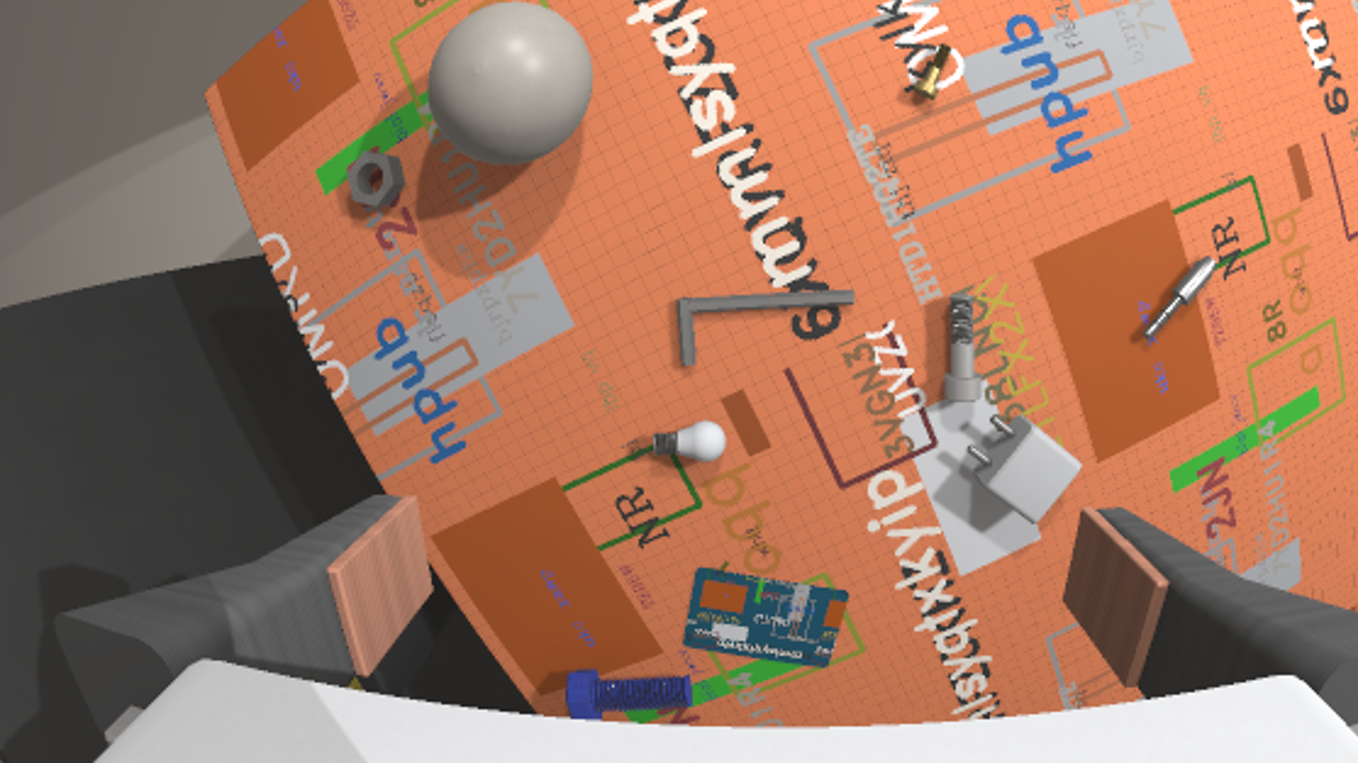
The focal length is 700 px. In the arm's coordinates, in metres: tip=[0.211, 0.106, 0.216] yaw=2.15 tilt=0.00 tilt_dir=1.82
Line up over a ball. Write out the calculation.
Ball: at (510, 84)
Where the gripper would land: (751, 319)
Offset right in the image ≈ -0.095 m
Offset up in the image ≈ 0.104 m
Image right, in the arm's axes = (cos(yaw), sin(yaw)) = (cos(2.15), sin(2.15)) = (-0.547, 0.837)
Image up, in the arm's axes = (-sin(yaw), cos(yaw)) = (-0.837, -0.547)
Move = offset right × image right + offset up × image up = -0.095 × (-0.547, 0.837) + 0.104 × (-0.837, -0.547) = (-0.035, -0.136) m
New position = tip + move = (0.211, 0.106) + (-0.035, -0.136) = (0.176, -0.030) m
Length of the move = √((-0.035)² + (-0.136)²) = 0.140 m
Lined up before the move (within 0.02 m)? 0.140 ≥ 0.02, so no
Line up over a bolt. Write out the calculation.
Bolt: at (961, 354)
Where the gripper would land: (751, 319)
Offset right in the image ≈ 0.101 m
Offset up in the image ≈ -0.011 m
Image right, in the arm's axes = (cos(yaw), sin(yaw)) = (cos(2.15), sin(2.15)) = (-0.547, 0.837)
Image up, in the arm's axes = (-sin(yaw), cos(yaw)) = (-0.837, -0.547)
Move = offset right × image right + offset up × image up = 0.101 × (-0.547, 0.837) + (-0.011) × (-0.837, -0.547) = (-0.046, 0.091) m
New position = tip + move = (0.211, 0.106) + (-0.046, 0.091) = (0.165, 0.197) m
Length of the move = √((-0.046)² + 0.091²) = 0.102 m
Lined up before the move (within 0.02 m)? 0.102 ≥ 0.02, so no
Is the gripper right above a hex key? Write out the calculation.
Hex key: at (747, 303)
Where the gripper would land: (751, 319)
Offset right in the image ≈ -0.003 m
Offset up in the image ≈ 0.009 m
Image right, in the arm's axes = (cos(yaw), sin(yaw)) = (cos(2.15), sin(2.15)) = (-0.547, 0.837)
Image up, in the arm's axes = (-sin(yaw), cos(yaw)) = (-0.837, -0.547)
Move = offset right × image right + offset up × image up = -0.003 × (-0.547, 0.837) + 0.009 × (-0.837, -0.547) = (-0.006, -0.007) m
New position = tip + move = (0.211, 0.106) + (-0.006, -0.007) = (0.205, 0.099) m
Length of the move = √((-0.006)² + (-0.007)²) = 0.009 m
Lined up (within 0.02 m)? 0.009 < 0.02, so yes
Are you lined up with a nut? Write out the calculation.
Nut: at (364, 171)
Where the gripper would land: (751, 319)
Offset right in the image ≈ -0.199 m
Offset up in the image ≈ 0.079 m
Image right, in the arm's axes = (cos(yaw), sin(yaw)) = (cos(2.15), sin(2.15)) = (-0.547, 0.837)
Image up, in the arm's axes = (-sin(yaw), cos(yaw)) = (-0.837, -0.547)
Move = offset right × image right + offset up × image up = -0.199 × (-0.547, 0.837) + 0.079 × (-0.837, -0.547) = (0.043, -0.210) m
New position = tip + move = (0.211, 0.106) + (0.043, -0.210) = (0.254, -0.104) m
Length of the move = √(0.043² + (-0.210)²) = 0.214 m
Lined up (within 0.02 m)? 0.214 ≥ 0.02, so no
